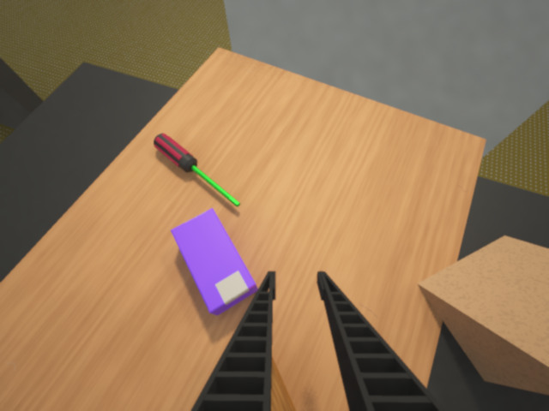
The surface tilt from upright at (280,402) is 90°.
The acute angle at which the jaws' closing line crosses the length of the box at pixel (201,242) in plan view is 58°.
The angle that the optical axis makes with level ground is 64°.
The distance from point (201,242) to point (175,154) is 0.092 metres.
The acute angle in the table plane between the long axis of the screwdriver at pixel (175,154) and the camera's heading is 47°.
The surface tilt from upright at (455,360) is 90°.
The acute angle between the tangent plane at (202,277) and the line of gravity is 90°.
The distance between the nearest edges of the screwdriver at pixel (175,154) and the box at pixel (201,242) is 0.016 metres.
